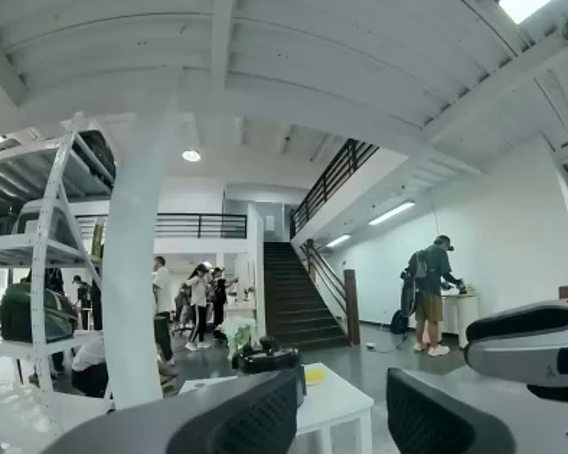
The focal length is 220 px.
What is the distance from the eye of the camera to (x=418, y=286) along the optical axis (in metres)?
2.419

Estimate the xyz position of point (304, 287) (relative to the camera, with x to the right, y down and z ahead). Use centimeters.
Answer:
(44.1, 135.3, 475.8)

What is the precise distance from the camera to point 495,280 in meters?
1.903

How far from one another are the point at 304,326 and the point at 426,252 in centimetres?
235.3

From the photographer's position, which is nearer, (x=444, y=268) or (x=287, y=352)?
(x=287, y=352)

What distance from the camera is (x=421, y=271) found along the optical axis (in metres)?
2.381

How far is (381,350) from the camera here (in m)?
2.509

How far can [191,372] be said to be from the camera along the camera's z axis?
2.475 m

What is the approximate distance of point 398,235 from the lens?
3.963 meters

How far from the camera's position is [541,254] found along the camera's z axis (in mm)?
1379

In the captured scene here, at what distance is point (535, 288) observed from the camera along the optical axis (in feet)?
4.475

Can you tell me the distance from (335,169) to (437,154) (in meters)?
2.650

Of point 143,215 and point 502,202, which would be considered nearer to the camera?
point 143,215

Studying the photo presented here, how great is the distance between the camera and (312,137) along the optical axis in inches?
278.58

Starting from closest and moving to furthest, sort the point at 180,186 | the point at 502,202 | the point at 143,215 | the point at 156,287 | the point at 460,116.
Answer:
the point at 143,215
the point at 460,116
the point at 502,202
the point at 156,287
the point at 180,186

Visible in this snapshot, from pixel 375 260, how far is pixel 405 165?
9.252 ft

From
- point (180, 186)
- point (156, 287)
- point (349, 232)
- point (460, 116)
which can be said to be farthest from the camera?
point (180, 186)

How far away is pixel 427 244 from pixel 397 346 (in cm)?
183.5

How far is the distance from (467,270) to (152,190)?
12.006 feet

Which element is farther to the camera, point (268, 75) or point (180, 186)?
point (180, 186)

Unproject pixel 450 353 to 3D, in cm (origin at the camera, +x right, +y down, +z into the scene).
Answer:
(197.2, 152.4, 184.7)

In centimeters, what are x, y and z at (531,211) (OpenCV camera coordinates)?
(284.4, -33.9, 156.9)

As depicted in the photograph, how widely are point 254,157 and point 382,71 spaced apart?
693.2cm
